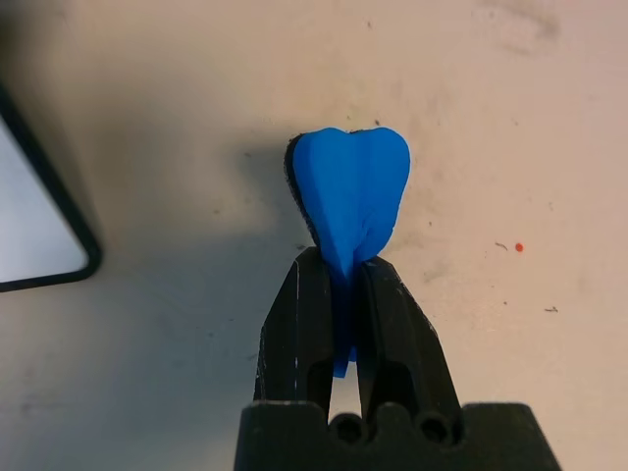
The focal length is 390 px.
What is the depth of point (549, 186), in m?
0.14
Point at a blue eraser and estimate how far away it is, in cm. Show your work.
Position in the image: (349, 176)
Edges: (350, 132), (350, 353)
Apparent span = 353 - 132 = 221 px
Real span ~ 6.2 cm
Depth = focal length * real span / apparent span = 390 * 6.2 / 221 = 10.9 cm
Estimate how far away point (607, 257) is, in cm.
13.2
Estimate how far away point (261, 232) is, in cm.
14.3
